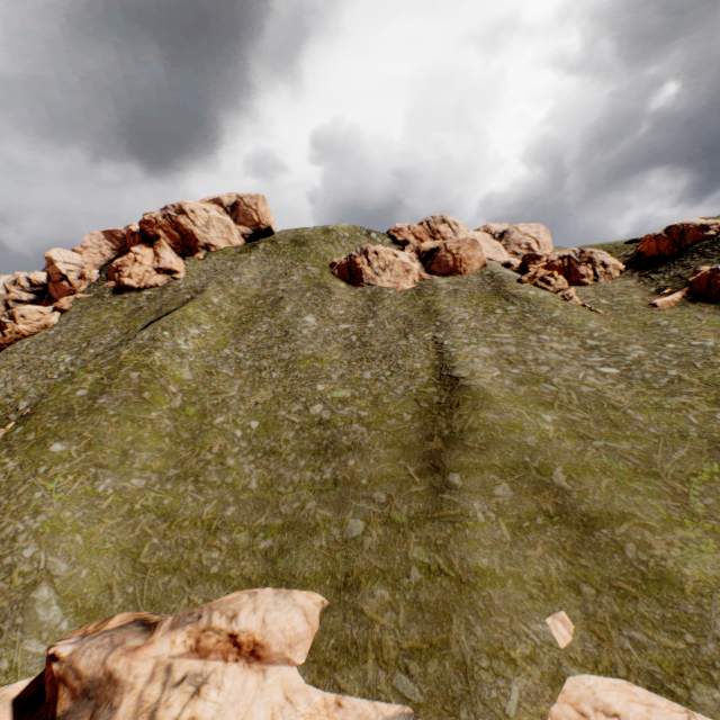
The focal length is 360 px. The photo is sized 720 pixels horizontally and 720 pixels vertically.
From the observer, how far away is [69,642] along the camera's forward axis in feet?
49.9

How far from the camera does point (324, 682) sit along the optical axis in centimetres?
1464

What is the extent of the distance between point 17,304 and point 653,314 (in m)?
104

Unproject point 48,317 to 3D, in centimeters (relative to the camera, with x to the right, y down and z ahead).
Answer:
(-5111, -693, 5916)

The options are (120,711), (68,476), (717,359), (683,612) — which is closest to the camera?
(120,711)

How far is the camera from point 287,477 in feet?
85.7

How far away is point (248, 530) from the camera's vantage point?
22.7m

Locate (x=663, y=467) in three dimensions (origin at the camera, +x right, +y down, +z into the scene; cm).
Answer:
(1707, 605, 2027)

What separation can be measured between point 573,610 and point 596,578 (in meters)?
1.87

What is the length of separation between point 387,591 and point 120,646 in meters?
11.6

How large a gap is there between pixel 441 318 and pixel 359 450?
21285mm

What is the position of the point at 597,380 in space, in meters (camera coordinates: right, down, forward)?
(18.98, 1.66, 28.72)

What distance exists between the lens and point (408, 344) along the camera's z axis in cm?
3847

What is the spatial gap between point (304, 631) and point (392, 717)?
4.90 meters

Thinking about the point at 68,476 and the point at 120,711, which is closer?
the point at 120,711

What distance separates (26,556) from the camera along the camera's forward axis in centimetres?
2025

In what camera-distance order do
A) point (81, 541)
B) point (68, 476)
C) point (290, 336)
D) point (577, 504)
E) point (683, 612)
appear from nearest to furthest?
point (683, 612)
point (577, 504)
point (81, 541)
point (68, 476)
point (290, 336)

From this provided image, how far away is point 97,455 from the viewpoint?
90.3 feet

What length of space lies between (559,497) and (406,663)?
11325mm

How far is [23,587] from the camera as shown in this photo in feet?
61.9

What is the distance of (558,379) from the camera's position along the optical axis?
29.2m

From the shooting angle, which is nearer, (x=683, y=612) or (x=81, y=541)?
(x=683, y=612)

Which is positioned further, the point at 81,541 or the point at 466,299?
the point at 466,299
